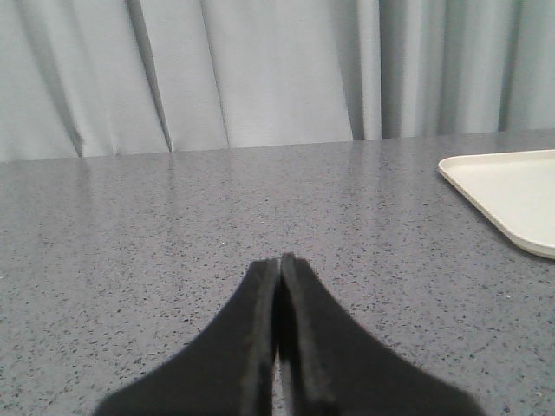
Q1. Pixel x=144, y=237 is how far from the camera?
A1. about 38 centimeters

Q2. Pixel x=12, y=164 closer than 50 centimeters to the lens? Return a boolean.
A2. false

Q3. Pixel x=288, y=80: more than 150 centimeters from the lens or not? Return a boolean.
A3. false

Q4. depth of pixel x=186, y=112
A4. about 62 centimeters

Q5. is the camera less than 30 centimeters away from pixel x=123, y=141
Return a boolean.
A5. false

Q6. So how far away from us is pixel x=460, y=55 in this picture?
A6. about 62 centimeters

